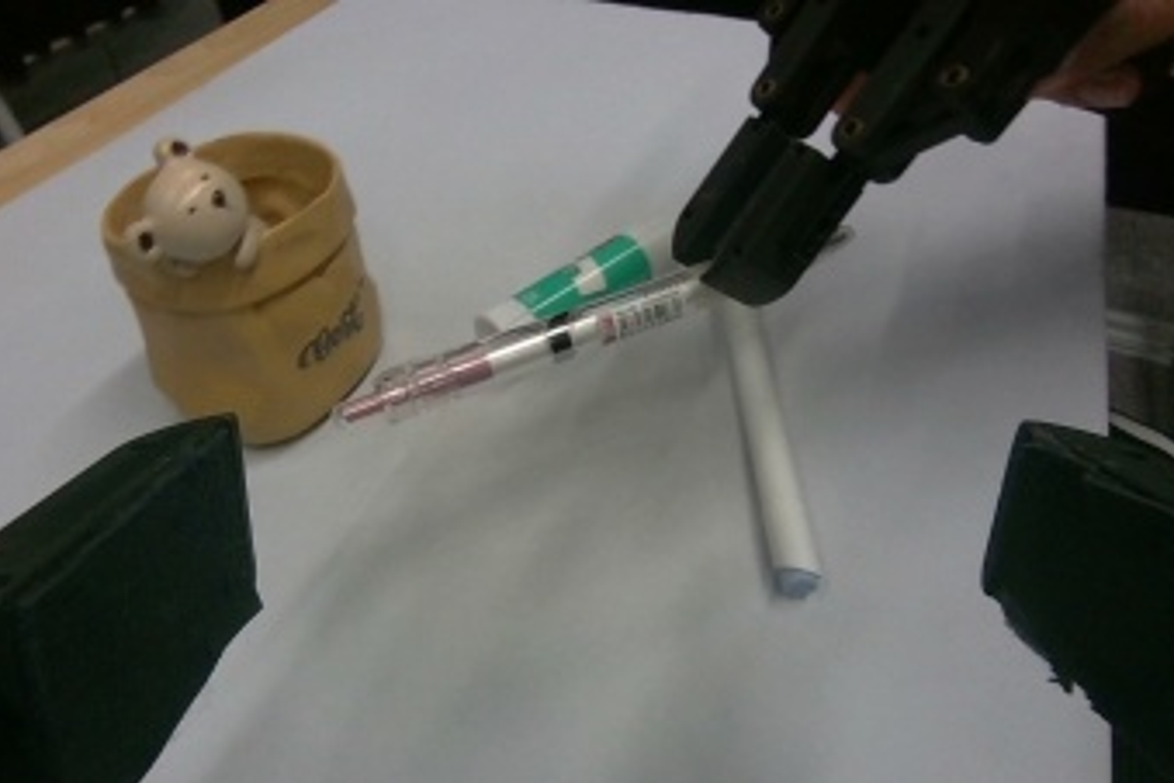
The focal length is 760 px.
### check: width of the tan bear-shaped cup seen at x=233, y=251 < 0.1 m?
yes

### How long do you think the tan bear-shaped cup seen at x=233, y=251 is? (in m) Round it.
0.10

